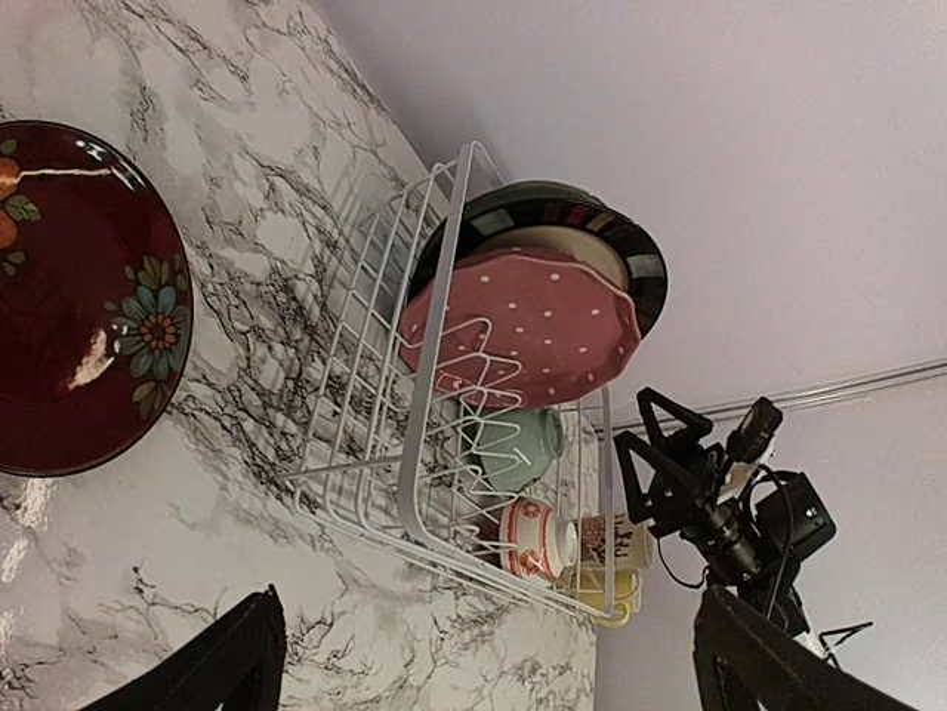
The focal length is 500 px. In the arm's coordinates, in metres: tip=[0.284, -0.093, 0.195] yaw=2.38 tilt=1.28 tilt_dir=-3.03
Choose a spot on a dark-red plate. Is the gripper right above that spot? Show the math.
Dark-red plate: pixel (74, 296)
Going straight down, the gripper lands at: (106, 558)
Offset right in the picture ~ -0.044 m
Offset up in the picture ~ 0.113 m
Picture right, in the arm's axes = (cos(yaw), sin(yaw)) = (cos(2.38), sin(2.38)) = (-0.724, 0.690)
Picture up, in the arm's axes = (-sin(yaw), cos(yaw)) = (-0.690, -0.724)
Move = offset right * picture right + offset up * picture up = -0.044 * (-0.724, 0.690) + 0.113 * (-0.690, -0.724) = (-0.046, -0.112) m
Target = tip + move = (0.284, -0.093) + (-0.046, -0.112) = (0.238, -0.205) m
Distance to move = sqrt((-0.046)**2 + (-0.112)**2) = 0.121 m
Lined up (within 0.02 m)? 0.121 >= 0.02, so no
